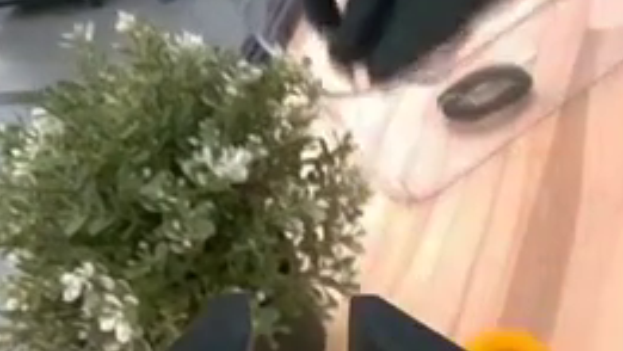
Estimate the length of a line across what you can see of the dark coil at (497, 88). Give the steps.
Physical size ≈ 5.9 cm
Edges: (442, 109), (529, 76)
Size in the image = √((529 − 442)² + (109 − 76)²) = 93 px
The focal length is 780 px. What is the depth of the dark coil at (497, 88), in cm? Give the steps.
Distance = focal length × physical size ÷ size in the image = 780 × 5.9 ÷ 93 = 49.5 cm
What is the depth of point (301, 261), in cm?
34.0
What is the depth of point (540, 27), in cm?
54.1
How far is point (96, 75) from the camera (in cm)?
35.7
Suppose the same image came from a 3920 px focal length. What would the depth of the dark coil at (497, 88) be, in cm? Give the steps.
Distance = focal length × physical size ÷ size in the image = 3920 × 5.9 ÷ 93 = 248.7 cm
